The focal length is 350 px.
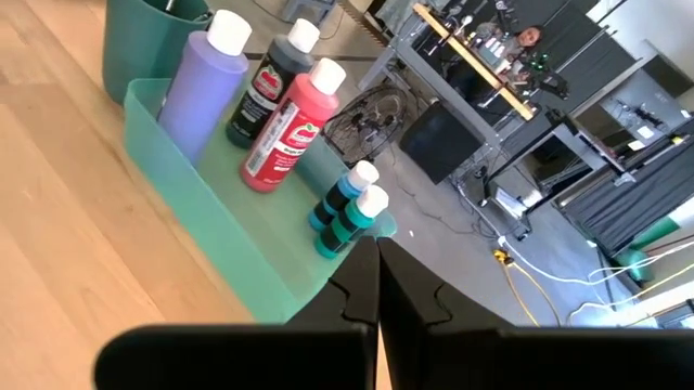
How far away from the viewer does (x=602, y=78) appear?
4.148 metres

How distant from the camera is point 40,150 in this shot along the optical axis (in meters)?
0.288

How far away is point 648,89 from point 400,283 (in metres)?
3.312

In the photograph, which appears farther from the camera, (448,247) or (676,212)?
(676,212)

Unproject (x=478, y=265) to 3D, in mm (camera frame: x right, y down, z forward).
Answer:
(918, 504, 2412)

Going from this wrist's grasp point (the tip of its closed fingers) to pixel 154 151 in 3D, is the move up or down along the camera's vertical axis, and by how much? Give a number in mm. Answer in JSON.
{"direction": "up", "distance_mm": 55}

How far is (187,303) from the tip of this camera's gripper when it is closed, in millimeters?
231

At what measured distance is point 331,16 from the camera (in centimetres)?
404.6

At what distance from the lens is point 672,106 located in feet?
7.989

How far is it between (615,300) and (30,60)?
4.687 metres

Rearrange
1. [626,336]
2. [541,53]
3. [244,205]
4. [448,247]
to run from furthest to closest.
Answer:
[541,53], [448,247], [244,205], [626,336]

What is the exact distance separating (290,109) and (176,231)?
15.4 centimetres

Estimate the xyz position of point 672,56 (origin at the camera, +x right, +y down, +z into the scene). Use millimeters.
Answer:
(3913, -1622, 4171)

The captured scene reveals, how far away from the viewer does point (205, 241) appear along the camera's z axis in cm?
30.8

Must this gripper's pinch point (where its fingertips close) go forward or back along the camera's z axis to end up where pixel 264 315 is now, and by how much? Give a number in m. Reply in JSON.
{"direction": "forward", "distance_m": 0.188}

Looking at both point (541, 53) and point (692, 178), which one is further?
point (692, 178)

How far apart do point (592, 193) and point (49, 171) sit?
5352 mm

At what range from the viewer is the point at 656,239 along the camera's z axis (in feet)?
14.669

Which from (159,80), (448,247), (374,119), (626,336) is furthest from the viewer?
(448,247)

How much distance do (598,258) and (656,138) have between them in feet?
7.389

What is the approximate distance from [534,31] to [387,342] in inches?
153.11

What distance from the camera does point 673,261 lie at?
4051mm

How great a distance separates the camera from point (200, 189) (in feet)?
0.931

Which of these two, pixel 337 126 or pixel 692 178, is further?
pixel 692 178

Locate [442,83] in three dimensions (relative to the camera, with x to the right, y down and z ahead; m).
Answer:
(0.799, -0.891, 2.869)

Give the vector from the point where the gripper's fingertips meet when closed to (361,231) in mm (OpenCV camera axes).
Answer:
(7, 23, 269)

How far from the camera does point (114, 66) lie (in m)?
0.336
